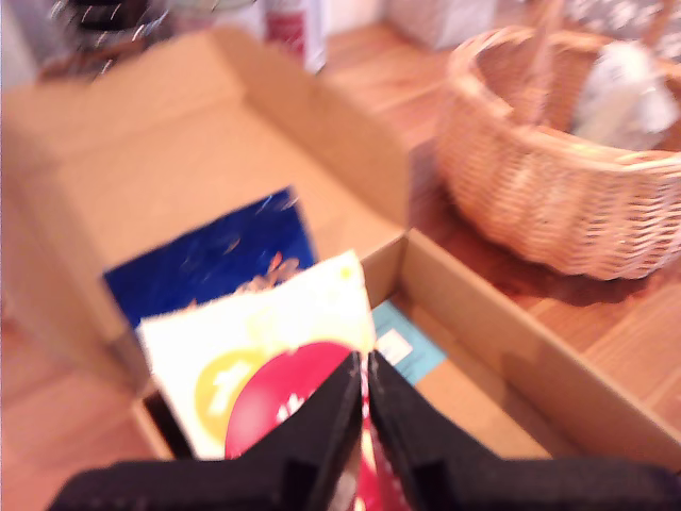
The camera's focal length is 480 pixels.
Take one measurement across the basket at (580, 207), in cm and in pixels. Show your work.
Actual size ≈ 23.0 cm
Edge pixels: (466, 42), (655, 268)
Apparent size = √((655 − 466)² + (268 − 42)²) = 295 px
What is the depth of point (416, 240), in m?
0.321
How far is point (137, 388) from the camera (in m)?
0.241
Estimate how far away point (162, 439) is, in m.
0.235
